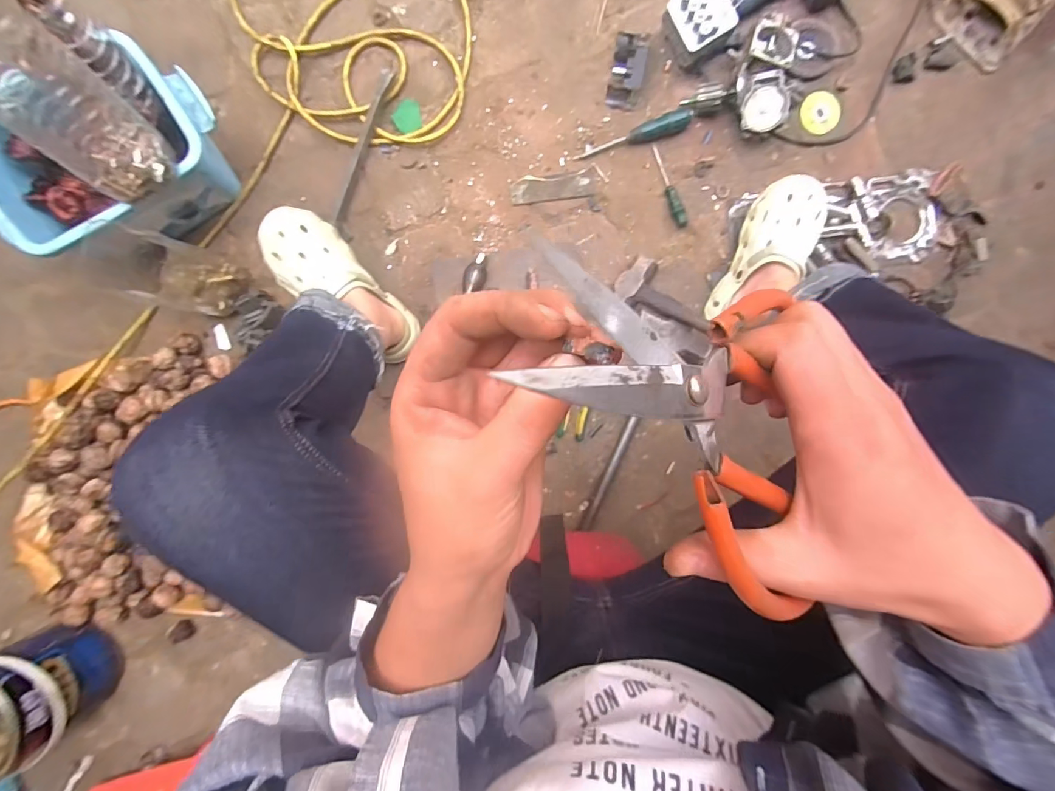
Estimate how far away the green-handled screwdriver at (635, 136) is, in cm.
72.3
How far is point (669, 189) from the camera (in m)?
0.728
